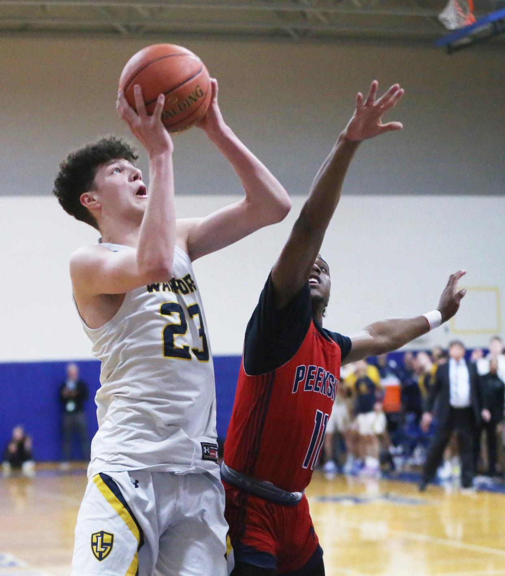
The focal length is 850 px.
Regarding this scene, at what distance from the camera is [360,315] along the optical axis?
53.2 ft

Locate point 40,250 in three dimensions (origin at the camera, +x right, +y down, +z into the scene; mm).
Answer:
(-3817, -676, 15336)

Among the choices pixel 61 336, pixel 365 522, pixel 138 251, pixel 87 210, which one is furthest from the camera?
pixel 61 336

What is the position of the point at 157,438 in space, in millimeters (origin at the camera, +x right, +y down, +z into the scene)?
(-269, 428, 2416)

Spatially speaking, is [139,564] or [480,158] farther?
[480,158]

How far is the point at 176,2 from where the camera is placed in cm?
1463

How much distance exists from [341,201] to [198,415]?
1421cm

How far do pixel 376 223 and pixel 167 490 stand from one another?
1439cm

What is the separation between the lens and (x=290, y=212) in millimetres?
16125

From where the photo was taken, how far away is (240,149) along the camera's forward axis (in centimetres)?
268

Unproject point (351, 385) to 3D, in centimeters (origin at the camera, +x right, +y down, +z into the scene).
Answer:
(158, 156, 1365)

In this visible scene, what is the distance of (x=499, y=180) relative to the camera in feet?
56.5

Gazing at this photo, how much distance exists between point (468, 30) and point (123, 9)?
250 inches

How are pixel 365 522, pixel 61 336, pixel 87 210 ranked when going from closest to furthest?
pixel 87 210
pixel 365 522
pixel 61 336

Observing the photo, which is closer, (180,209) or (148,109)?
(148,109)

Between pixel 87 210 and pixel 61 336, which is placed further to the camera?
pixel 61 336

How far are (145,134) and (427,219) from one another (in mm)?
14702

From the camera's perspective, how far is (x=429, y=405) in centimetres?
1202

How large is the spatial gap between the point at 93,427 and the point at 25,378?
5.11 feet

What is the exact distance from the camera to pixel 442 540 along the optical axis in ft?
23.9

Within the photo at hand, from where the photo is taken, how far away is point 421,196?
16.7 meters

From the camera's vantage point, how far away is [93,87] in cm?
1588

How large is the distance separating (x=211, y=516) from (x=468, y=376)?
8416mm
